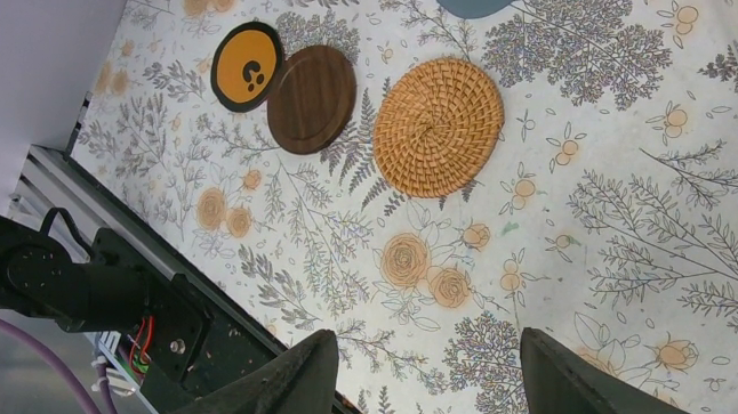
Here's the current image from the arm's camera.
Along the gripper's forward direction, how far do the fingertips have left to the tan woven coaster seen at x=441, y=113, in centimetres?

about 22.6 cm

